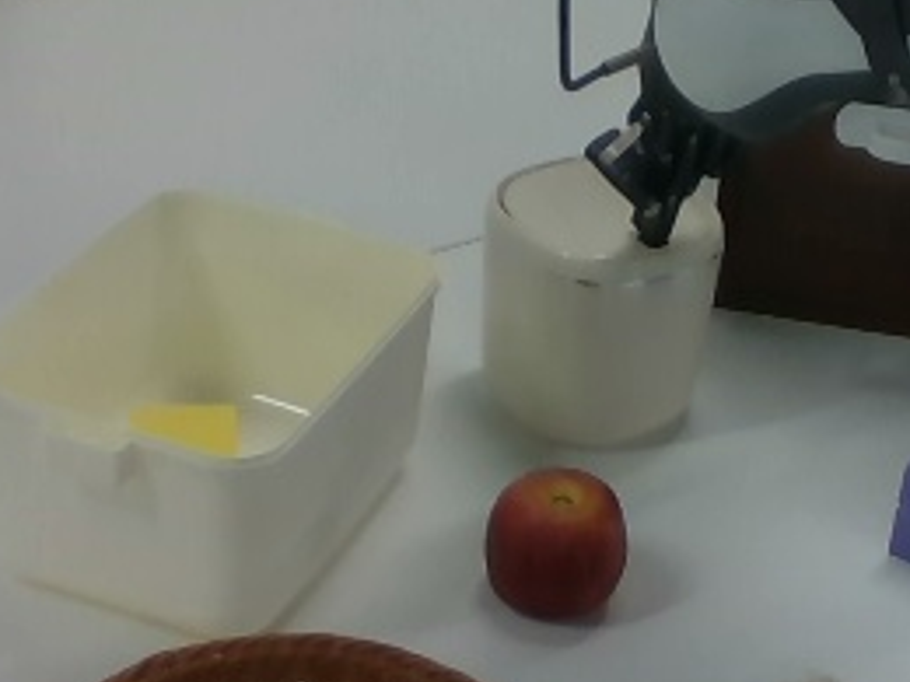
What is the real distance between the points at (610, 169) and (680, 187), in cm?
7.8
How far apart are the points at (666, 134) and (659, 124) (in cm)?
1.3
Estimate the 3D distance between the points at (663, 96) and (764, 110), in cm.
20.4
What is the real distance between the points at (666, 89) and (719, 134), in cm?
6.4
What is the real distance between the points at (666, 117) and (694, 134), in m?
0.023
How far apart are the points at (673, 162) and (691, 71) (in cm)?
24.1
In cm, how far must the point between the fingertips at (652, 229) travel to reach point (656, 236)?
1.5
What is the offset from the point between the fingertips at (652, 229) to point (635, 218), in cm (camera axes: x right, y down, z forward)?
-1.1, -0.5, -1.6
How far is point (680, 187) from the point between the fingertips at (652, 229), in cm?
4.4
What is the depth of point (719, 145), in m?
1.185
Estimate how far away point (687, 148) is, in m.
1.159
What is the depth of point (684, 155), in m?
1.163
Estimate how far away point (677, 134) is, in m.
1.157
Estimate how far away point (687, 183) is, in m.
1.209
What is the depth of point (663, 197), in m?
1.203
